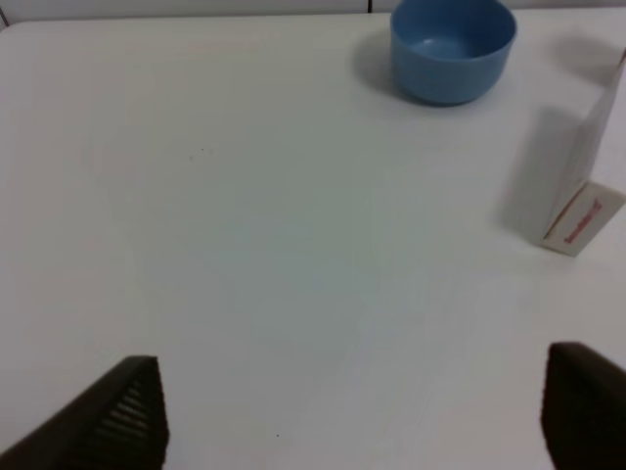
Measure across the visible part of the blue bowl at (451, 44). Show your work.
True size ≈ 10.2 cm
Opposite edges: (391, 52), (508, 52)
Apparent size = 508 - 391 = 117 px
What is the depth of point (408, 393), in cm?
37.8
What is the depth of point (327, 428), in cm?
36.4
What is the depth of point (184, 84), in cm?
60.1
